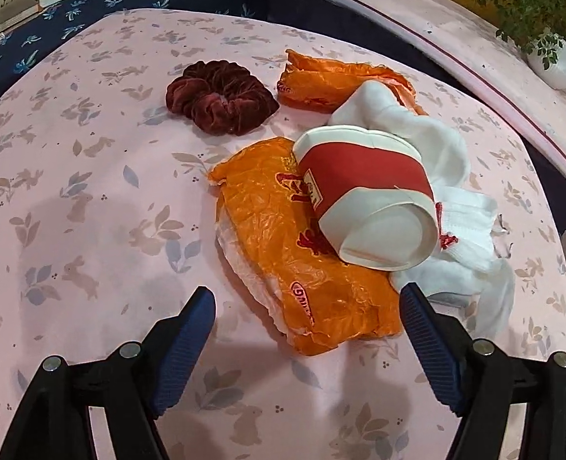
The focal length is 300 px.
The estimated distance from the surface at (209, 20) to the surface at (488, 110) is 430 mm.
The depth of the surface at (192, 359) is 92 mm.
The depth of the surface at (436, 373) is 75 mm.
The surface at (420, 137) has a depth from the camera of 177 mm.
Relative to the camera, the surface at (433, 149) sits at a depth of 181 mm.
